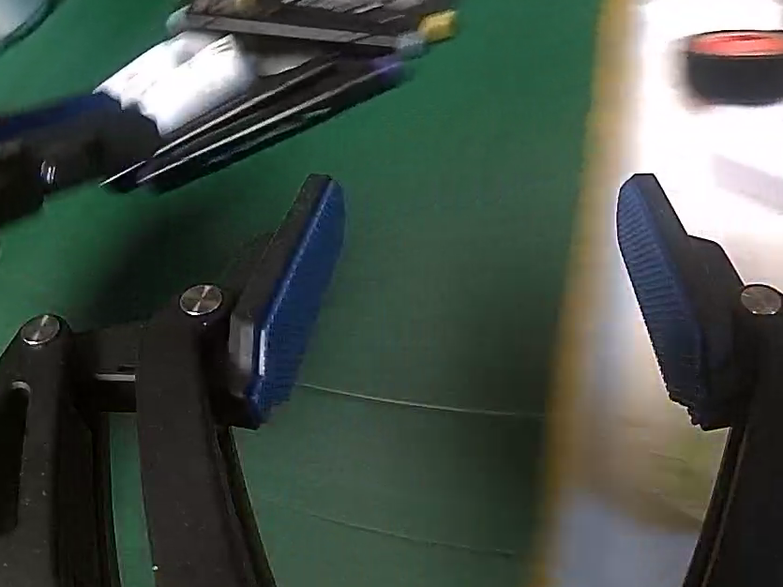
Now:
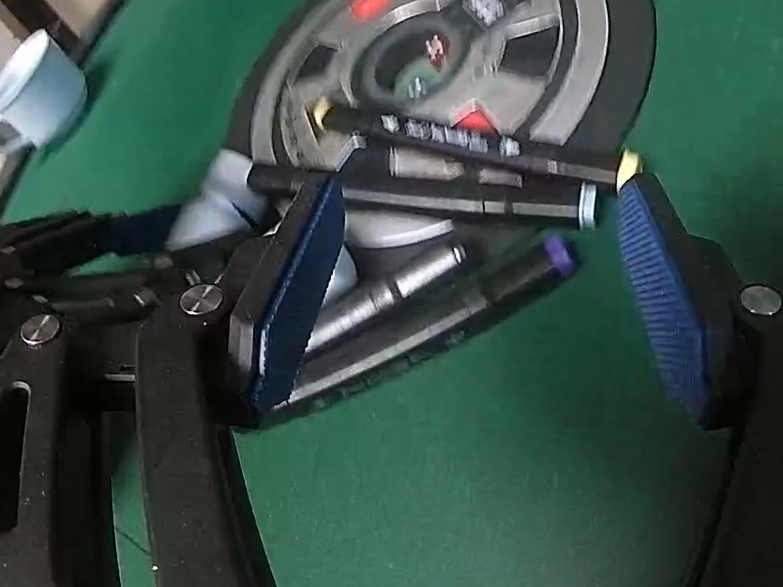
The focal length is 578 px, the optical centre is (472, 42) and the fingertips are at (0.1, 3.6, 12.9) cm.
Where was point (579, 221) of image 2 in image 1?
[396, 52]
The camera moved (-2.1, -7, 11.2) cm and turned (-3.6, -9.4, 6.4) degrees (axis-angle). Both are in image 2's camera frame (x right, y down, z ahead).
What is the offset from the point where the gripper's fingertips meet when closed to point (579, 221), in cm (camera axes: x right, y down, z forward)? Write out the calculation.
Match in image 1: (396, 52)
Lens distortion: small
Corrected for the turn = (396, 52) rotated by (3.6, 9.4, -6.4) degrees = (491, 19)
Shift in y = 19 − 221 = -202 px
Pixels from centre = 19 − 42 = -23 px
Depth = (focal length × move down − pixels from centre × move ahead) ÷ shift = (578 × (-7) − (-23) × 11.2) ÷ (-202) = (-4046 − (-257.6)) ÷ (-202) = -3788.4 ÷ (-202) = 18.8 cm
Right of the camera ≈ 3.6 cm
Down from the camera ≈ 6.1 cm
Offset = (right, down, depth) − fingertips = (3.6, 6.1, 18.8) − (0.1, 3.6, 12.9) = (3.5, 2.5, 5.9) cm
Between the fingers? no
